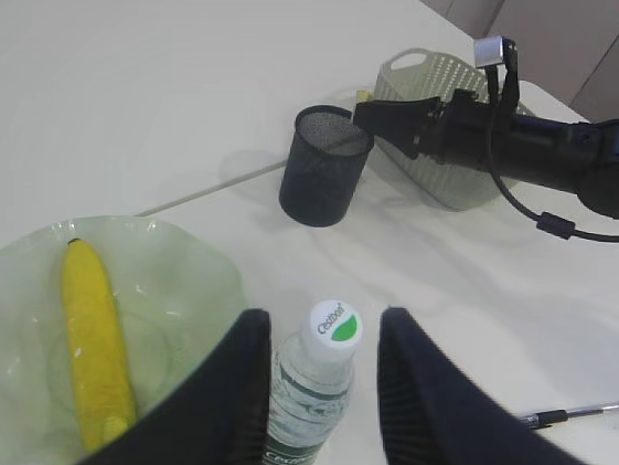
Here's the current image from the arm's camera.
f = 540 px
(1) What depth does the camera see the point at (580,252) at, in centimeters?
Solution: 66.0 cm
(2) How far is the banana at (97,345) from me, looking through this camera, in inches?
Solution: 15.8 in
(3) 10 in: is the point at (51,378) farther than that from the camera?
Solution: yep
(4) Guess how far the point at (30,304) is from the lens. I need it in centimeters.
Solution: 42.6 cm
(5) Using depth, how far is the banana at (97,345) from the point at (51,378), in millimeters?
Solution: 49 mm
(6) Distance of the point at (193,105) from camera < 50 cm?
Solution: nope
